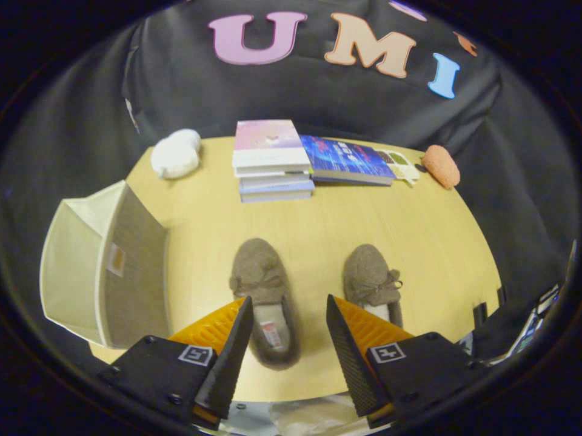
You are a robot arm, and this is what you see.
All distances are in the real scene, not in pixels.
Operator: How far from the point at 171,281 is the point at 338,269?
Robot: 11.9 inches.
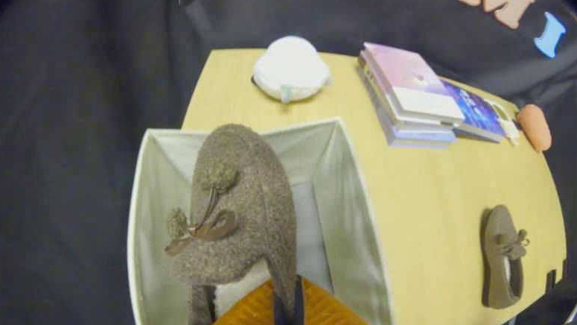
Operator: How far from the point at 408,118 is the point at 341,156?
Robot: 9.4 inches.
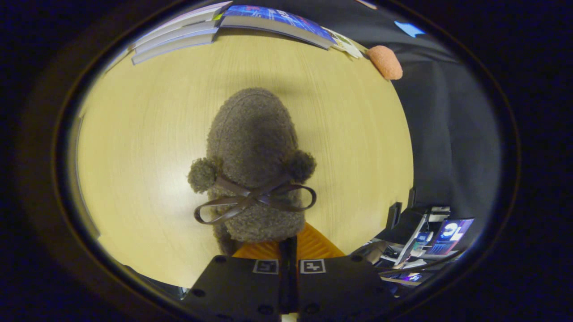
Operator: How far from the point at 213,73 is the point at 378,82?
Robot: 15.9 inches.
